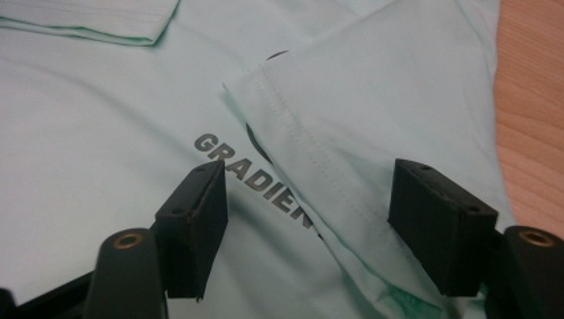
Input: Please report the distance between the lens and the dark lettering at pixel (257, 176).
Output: 9.8 cm
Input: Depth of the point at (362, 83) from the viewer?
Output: 12.4 cm
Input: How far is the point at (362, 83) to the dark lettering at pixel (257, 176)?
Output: 6.3 cm
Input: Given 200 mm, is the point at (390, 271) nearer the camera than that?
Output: Yes
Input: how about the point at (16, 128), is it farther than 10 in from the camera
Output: No
